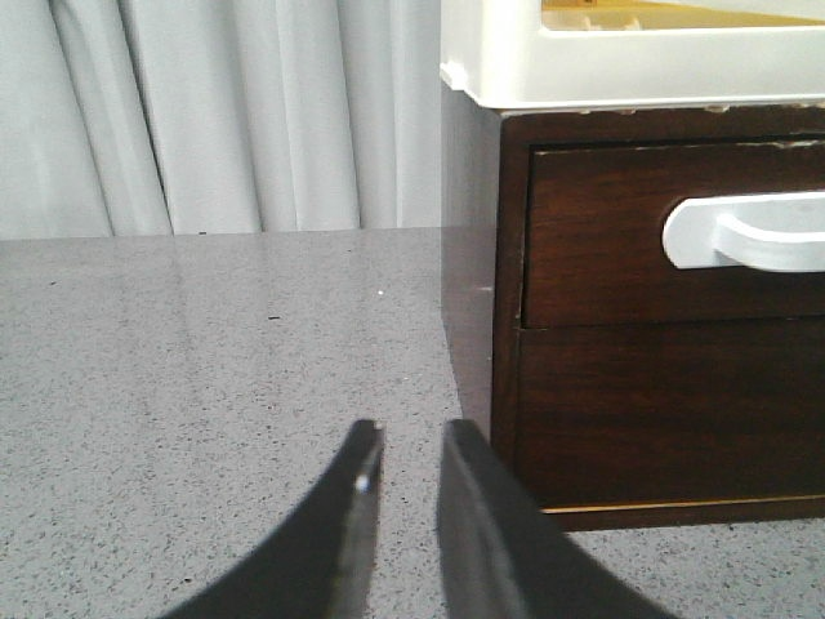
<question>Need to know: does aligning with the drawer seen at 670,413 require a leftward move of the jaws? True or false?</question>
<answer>False</answer>
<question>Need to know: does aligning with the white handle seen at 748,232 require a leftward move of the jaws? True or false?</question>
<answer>False</answer>
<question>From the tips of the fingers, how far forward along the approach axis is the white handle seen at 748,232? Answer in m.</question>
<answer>0.139 m</answer>
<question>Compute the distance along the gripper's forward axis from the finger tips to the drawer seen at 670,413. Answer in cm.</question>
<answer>15.9 cm</answer>
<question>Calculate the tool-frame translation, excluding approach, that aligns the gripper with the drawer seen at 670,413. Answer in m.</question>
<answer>0.123 m right, 0.089 m down</answer>
